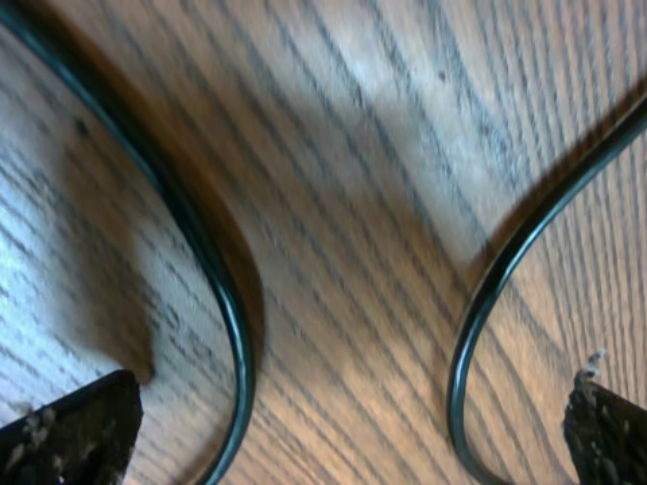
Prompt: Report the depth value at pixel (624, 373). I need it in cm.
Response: 13.8

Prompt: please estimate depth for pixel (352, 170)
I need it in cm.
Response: 9.0

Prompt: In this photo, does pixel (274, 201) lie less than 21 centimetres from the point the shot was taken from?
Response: yep

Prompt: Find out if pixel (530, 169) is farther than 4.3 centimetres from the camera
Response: yep

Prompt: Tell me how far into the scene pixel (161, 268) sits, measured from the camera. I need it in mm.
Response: 92

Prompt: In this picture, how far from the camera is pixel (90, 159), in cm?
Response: 8.0

